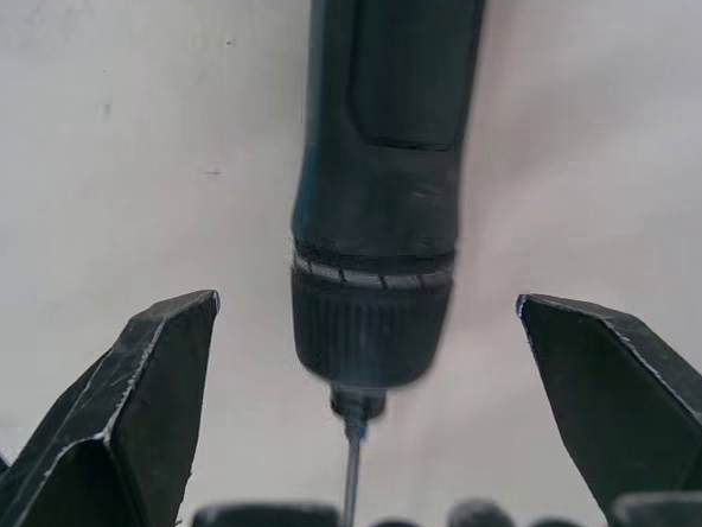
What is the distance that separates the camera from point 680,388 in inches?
2.57

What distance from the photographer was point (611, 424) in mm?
74

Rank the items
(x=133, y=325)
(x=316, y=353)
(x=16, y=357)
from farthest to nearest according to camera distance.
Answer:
1. (x=16, y=357)
2. (x=316, y=353)
3. (x=133, y=325)

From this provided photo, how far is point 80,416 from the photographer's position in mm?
60

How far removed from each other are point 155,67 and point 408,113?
72 mm

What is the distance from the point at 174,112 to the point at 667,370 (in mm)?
117

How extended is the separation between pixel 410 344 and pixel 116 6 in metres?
0.11

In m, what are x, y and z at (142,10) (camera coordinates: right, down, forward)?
(-0.051, -0.063, 0.111)

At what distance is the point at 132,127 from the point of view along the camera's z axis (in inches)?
4.70

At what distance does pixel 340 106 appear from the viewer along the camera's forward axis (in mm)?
84

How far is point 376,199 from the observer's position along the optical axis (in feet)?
0.29

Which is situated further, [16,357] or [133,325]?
[16,357]

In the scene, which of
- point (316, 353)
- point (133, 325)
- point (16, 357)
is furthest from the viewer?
point (16, 357)

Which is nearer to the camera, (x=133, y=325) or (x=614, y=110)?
(x=133, y=325)

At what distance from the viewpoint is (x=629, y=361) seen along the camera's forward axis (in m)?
0.07

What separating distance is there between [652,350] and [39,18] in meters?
0.15

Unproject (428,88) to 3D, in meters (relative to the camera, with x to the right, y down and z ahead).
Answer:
(0.014, -0.031, 0.081)

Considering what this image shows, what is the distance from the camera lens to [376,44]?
77 millimetres

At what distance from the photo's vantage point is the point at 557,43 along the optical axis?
10.3 centimetres

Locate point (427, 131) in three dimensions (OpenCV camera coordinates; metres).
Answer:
(0.014, -0.024, 0.085)

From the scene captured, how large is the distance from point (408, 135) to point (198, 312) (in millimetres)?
55

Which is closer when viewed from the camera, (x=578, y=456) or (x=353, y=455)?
(x=578, y=456)

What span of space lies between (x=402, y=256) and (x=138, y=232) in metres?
0.08
